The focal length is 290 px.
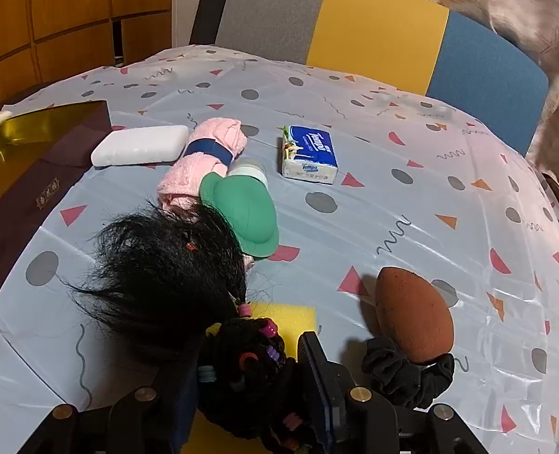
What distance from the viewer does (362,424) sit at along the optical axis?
0.197 feet

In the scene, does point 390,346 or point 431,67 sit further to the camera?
point 431,67

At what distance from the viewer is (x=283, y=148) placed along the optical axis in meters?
0.283

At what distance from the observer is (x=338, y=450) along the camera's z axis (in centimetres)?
5.7

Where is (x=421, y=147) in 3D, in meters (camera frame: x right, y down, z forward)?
(0.229, -0.134, 0.409)

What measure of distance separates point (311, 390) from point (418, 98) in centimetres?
74.8

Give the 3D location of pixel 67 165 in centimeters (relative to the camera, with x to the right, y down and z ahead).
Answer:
(-19.7, -6.7, 21.1)

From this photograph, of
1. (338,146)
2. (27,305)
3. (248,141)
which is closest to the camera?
(27,305)

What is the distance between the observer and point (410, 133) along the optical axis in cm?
44.2

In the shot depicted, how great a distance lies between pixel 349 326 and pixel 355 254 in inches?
2.54

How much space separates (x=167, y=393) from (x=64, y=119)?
371mm

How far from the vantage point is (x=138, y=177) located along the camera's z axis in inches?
9.68

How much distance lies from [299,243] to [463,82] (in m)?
0.792

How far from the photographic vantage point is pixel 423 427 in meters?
0.060

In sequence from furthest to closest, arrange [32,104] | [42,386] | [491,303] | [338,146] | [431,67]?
[431,67]
[32,104]
[338,146]
[491,303]
[42,386]

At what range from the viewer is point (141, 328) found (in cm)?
11.6

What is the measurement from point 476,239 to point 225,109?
1.226 ft

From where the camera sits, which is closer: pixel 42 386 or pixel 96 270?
pixel 42 386

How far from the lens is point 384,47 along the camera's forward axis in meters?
0.681

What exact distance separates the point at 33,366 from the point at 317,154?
292 mm

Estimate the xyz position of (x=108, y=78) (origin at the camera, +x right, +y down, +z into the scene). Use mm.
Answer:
(-372, -358, 502)

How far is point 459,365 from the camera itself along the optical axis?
166 millimetres

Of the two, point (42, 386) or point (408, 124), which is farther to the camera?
point (408, 124)
